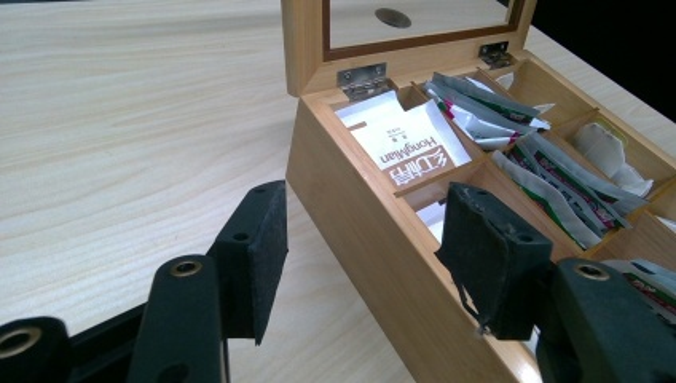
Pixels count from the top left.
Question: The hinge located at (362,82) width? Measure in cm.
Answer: 1.9 centimetres

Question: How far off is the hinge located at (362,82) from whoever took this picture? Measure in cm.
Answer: 21.6 centimetres

